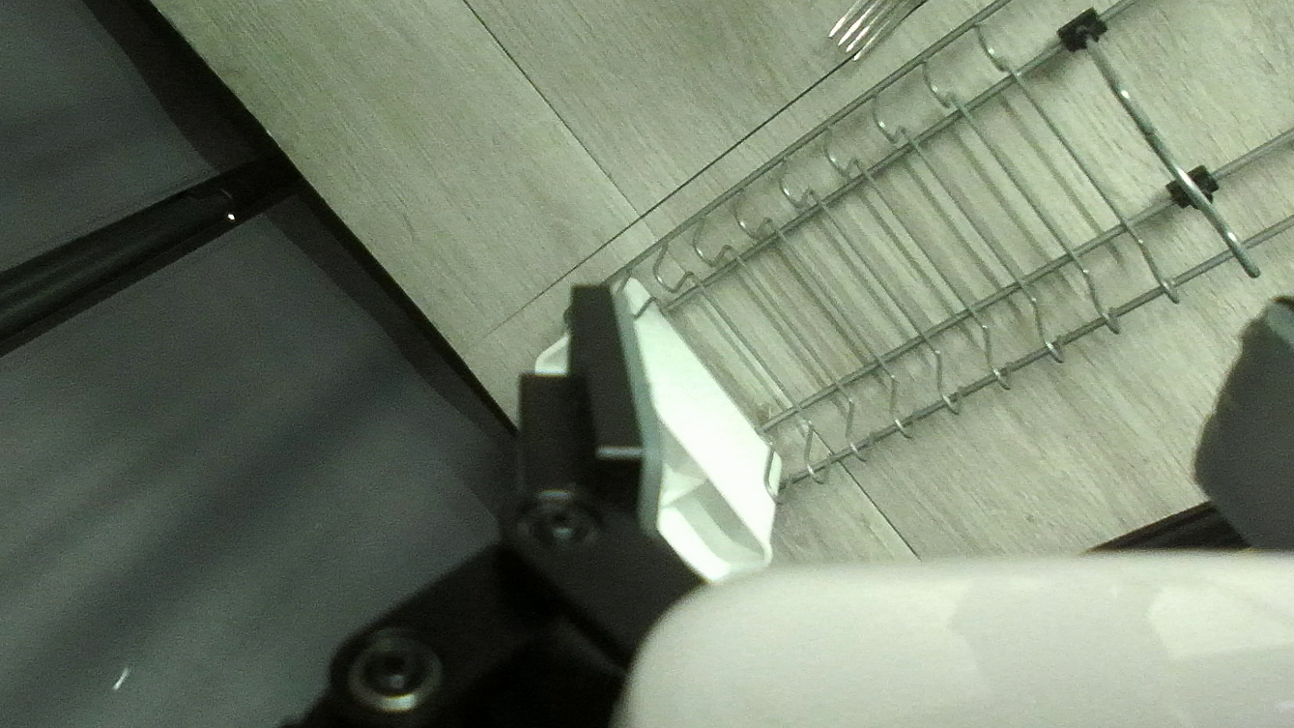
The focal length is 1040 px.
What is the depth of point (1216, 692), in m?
0.071
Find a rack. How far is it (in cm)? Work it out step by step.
Position in the image: (903, 264)
Opposite edges: (951, 31), (1143, 305)
Apparent size = √((1143 - 951)² + (305 - 31)²) = 335 px
True size ≈ 16.5 cm
Depth = focal length × true size / apparent size = 1040 × 16.5 / 335 = 51.2 cm
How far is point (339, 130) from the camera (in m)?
0.639
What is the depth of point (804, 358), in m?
0.590
